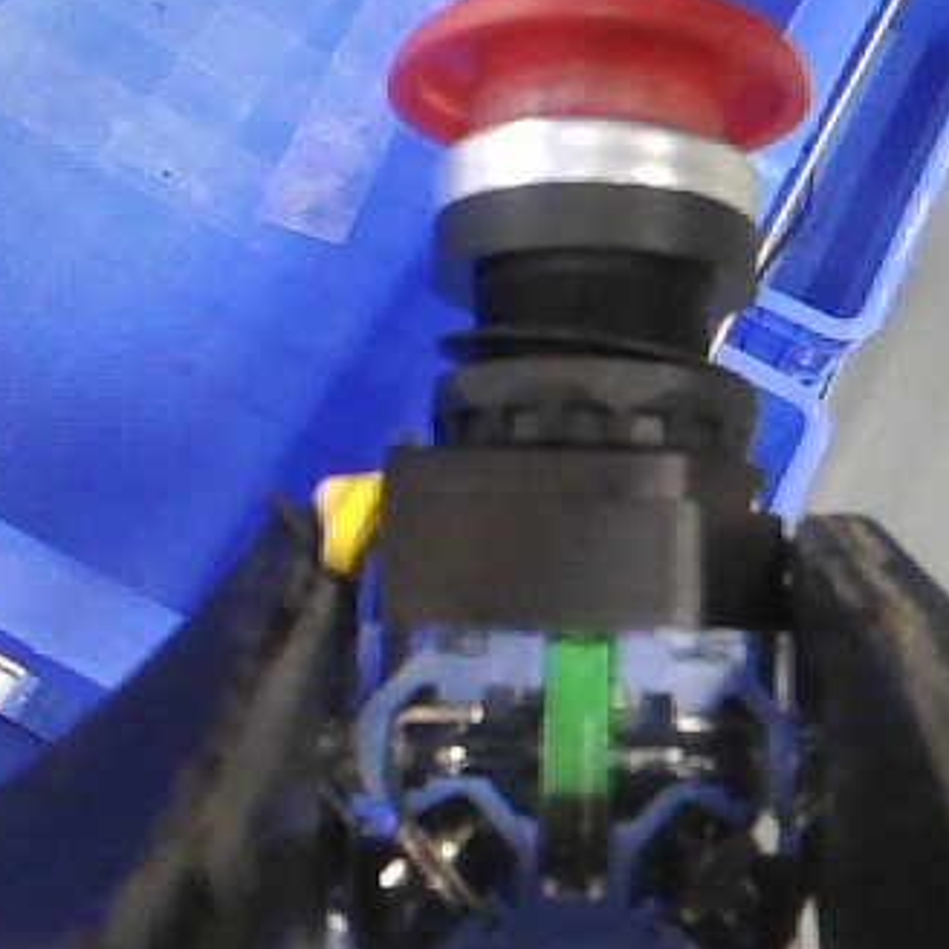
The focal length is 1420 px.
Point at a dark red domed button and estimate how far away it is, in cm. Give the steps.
Position in the image: (655, 50)
Edge pixels: (398, 57), (800, 61)
Size in the image = √((800 − 398)² + (61 − 57)²) = 402 px
True size ≈ 3.4 cm
Depth = focal length × true size / size in the image = 1420 × 3.4 / 402 = 12.0 cm
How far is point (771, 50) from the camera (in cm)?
11.8
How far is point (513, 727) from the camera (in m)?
0.100
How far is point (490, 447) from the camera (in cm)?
10.7
